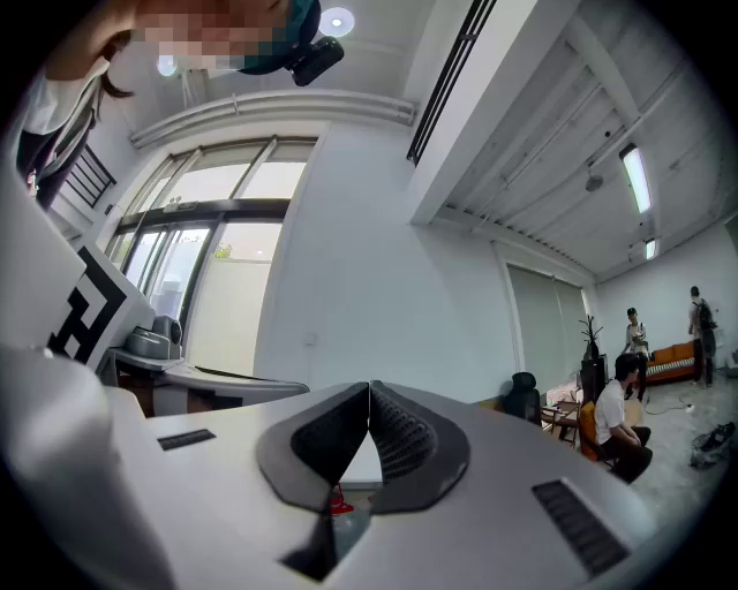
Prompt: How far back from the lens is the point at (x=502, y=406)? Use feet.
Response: 3.9 ft

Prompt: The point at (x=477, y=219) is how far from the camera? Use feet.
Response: 5.6 ft

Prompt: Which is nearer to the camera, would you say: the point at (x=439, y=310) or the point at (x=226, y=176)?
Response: The point at (x=439, y=310)

